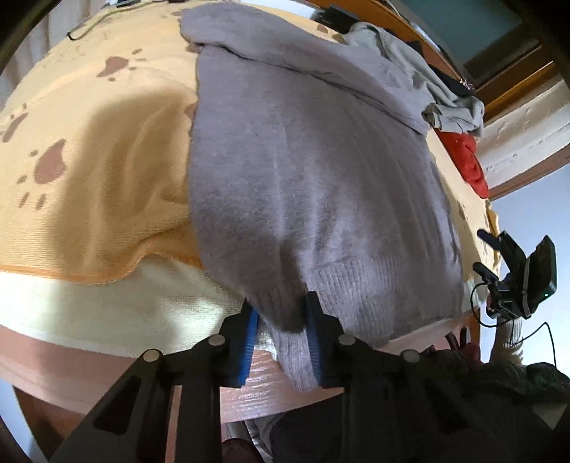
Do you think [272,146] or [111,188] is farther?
[272,146]

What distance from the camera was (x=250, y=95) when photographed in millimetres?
159

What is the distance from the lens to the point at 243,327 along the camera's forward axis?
0.294 ft

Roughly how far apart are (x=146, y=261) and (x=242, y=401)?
0.102m

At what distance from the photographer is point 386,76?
0.311 meters

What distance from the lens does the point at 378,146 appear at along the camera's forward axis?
0.213m

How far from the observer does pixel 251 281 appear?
11.9 cm

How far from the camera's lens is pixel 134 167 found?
11.3cm

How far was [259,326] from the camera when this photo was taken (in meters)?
0.116

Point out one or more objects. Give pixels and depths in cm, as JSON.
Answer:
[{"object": "yellow blanket", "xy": [107, 150], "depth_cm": 10.7}]

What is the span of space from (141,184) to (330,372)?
140 millimetres

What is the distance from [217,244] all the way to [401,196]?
0.635 ft

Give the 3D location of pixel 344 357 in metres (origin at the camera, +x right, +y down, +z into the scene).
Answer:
(0.024, 0.043, 0.072)

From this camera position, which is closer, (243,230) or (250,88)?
(243,230)

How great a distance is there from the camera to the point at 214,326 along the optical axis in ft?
0.365

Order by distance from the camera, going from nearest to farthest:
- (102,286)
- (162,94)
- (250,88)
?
(102,286) < (162,94) < (250,88)

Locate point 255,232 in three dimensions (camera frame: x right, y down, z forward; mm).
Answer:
(-15, -6, 128)

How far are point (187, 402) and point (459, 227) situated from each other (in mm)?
416
